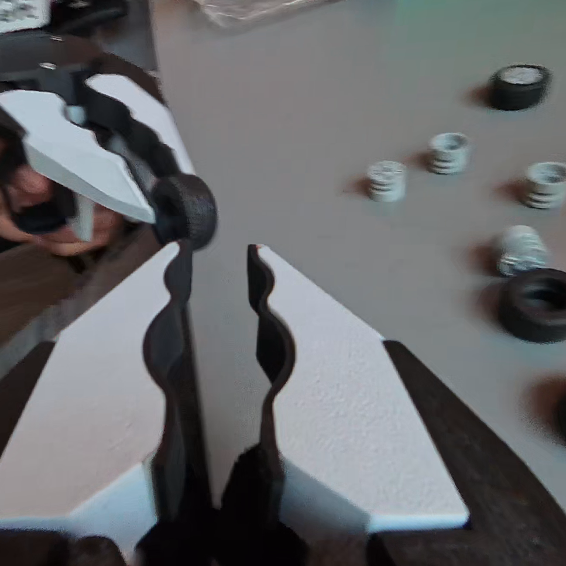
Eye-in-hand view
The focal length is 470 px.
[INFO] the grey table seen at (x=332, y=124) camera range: 327 millimeters
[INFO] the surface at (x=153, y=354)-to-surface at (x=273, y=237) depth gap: 170 millimeters
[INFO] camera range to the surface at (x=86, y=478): 64 millimeters
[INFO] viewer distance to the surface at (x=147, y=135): 203 millimeters
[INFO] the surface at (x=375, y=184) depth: 261 millimeters
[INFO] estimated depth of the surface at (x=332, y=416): 79 millimeters
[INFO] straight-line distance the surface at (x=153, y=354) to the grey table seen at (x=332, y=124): 270 millimeters
